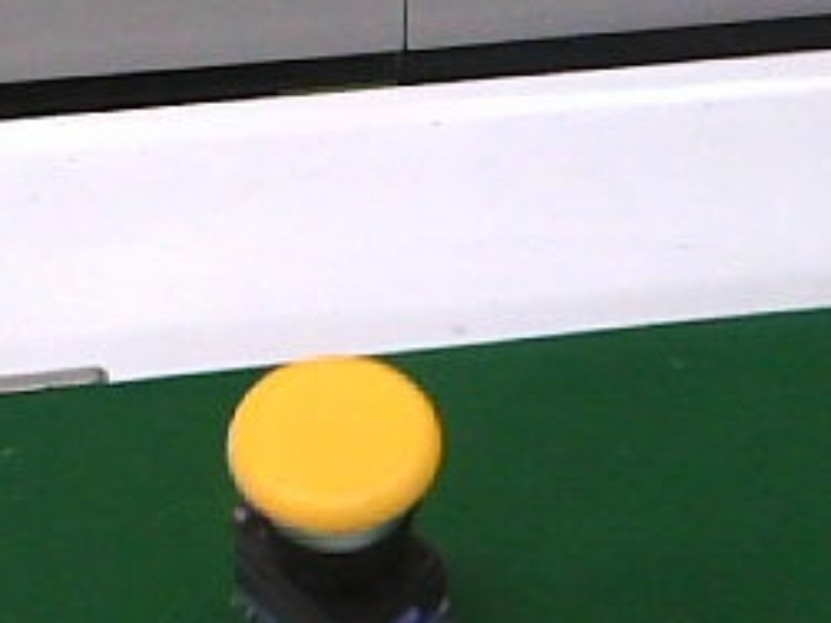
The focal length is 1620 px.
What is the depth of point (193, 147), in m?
0.561
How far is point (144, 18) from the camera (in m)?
0.559
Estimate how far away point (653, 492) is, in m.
0.368
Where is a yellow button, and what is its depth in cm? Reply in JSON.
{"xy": [336, 439], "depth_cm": 28.0}
